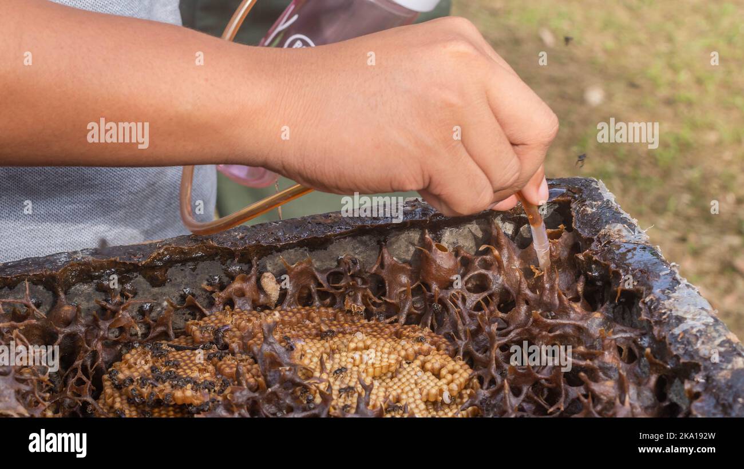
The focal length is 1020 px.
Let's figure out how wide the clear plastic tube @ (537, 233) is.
0.8cm

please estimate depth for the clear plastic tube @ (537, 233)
60.8cm

